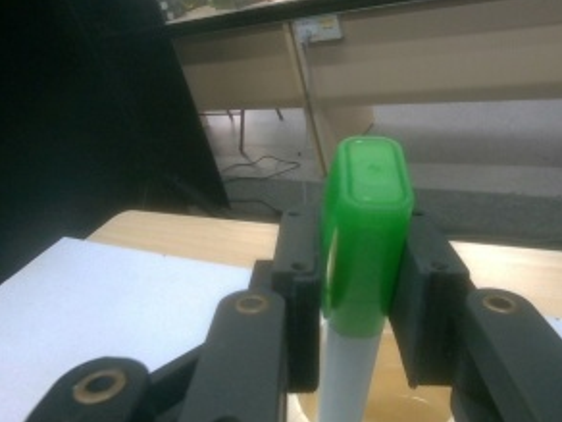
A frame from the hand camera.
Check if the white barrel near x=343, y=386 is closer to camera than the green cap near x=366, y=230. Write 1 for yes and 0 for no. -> 0
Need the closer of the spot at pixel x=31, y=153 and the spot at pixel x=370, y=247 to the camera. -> The spot at pixel x=370, y=247 is closest.
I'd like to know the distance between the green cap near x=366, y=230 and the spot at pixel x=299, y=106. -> Looks like 168.5 cm.
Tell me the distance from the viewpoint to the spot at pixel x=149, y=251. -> It's 54.0 cm away.
